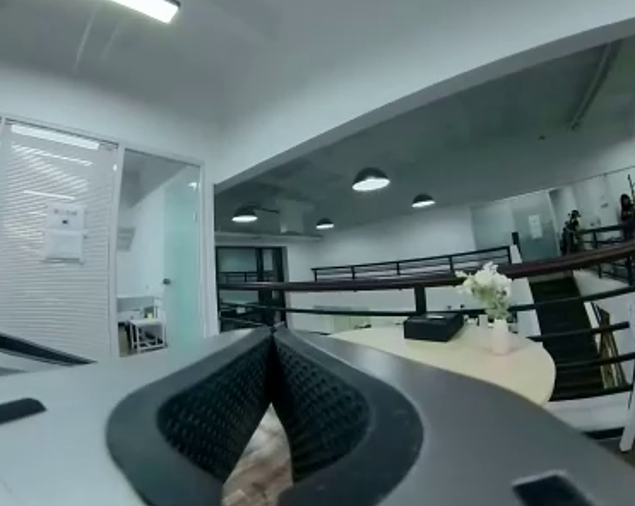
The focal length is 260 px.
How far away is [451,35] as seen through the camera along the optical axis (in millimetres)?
1142

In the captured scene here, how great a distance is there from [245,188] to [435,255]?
4.43m

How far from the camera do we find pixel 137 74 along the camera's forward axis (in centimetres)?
170.0

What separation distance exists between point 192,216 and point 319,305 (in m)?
5.25

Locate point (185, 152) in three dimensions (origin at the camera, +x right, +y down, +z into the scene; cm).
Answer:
(-127.0, -95.0, 216.5)

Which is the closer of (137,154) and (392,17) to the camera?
(392,17)

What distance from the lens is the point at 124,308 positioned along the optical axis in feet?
9.46

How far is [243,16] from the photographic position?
1666mm

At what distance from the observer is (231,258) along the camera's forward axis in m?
5.85

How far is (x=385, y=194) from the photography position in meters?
5.99

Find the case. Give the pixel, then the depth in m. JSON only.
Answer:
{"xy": [433, 325], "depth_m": 1.007}

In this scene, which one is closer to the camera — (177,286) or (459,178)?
(177,286)

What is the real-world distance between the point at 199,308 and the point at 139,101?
6.747 feet

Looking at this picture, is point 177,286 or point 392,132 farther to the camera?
point 392,132

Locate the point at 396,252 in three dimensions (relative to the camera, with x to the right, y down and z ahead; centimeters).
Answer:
(186.3, 0.4, 614.2)

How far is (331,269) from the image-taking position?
22.348 feet

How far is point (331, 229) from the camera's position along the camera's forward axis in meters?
6.87

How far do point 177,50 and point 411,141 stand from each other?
404.5 cm
